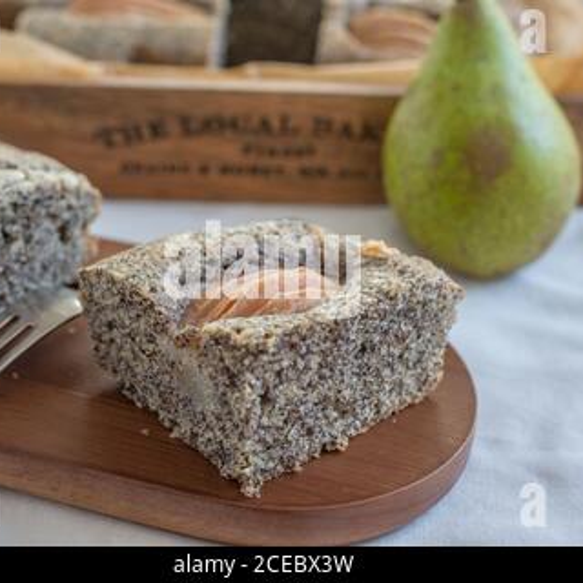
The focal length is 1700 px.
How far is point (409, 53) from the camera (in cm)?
59.2
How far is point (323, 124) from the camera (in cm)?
53.9
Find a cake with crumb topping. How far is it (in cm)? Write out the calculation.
Pixel: (270, 345)
Edge pixels: (92, 334), (445, 341)
Size in pixels = sqrt((445 - 92)^2 + (341 - 334)^2) = 353 px
Actual size: about 8.5 cm
Depth = focal length * actual size / size in pixels = 1700 * 8.5 / 353 = 40.9 cm
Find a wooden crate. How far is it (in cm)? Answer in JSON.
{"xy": [254, 133], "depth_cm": 54.0}
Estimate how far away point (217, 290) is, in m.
0.410
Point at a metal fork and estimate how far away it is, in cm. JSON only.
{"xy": [11, 339], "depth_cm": 43.8}
